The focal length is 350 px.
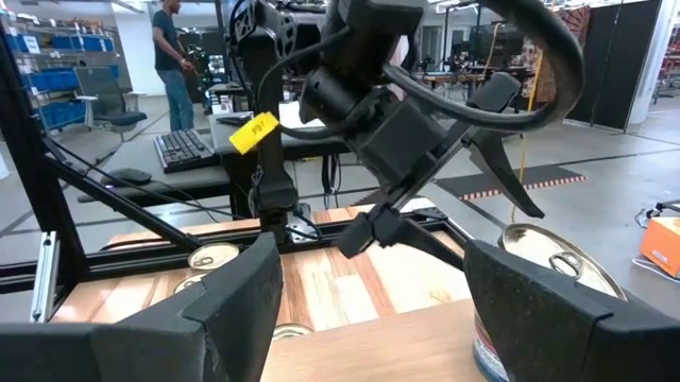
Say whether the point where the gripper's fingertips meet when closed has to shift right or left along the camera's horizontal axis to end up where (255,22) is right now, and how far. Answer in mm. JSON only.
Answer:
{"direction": "left", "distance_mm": 135}

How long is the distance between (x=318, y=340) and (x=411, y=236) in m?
0.122

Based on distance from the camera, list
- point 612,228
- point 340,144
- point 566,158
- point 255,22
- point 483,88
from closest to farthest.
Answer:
point 483,88
point 255,22
point 340,144
point 612,228
point 566,158

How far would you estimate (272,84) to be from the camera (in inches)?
21.55

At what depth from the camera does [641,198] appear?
2.880m

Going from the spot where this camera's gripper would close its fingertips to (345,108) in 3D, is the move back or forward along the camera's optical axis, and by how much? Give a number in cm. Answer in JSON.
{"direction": "forward", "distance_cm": 16.9}

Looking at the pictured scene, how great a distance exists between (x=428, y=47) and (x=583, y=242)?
373.7 centimetres

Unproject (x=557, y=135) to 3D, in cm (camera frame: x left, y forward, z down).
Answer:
(-303.1, 487.3, -80.8)

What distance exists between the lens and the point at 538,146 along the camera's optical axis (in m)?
4.349

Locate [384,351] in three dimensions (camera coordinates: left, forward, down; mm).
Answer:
(-32, 281, 131)

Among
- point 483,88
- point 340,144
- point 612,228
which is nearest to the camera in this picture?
point 483,88

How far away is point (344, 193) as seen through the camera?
10.001 feet

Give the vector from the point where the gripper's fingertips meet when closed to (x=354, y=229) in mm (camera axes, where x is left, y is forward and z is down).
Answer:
(3, 162, 11)

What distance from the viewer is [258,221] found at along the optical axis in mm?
796

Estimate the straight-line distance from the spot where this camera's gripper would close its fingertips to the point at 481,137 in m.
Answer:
0.193

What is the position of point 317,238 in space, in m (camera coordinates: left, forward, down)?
(0.057, 0.719, 0.097)

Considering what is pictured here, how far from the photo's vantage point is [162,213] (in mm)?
866

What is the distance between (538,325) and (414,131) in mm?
186

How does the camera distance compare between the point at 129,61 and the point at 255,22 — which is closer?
the point at 255,22

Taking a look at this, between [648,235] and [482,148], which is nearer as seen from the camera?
[482,148]

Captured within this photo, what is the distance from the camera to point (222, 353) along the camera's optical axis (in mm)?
70

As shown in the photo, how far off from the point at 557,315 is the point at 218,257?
2.022ft

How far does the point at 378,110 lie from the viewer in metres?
0.266

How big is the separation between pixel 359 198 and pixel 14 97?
2.540 m

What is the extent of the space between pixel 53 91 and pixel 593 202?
577.3 cm

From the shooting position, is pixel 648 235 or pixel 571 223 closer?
pixel 648 235

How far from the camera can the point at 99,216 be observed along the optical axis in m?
2.652
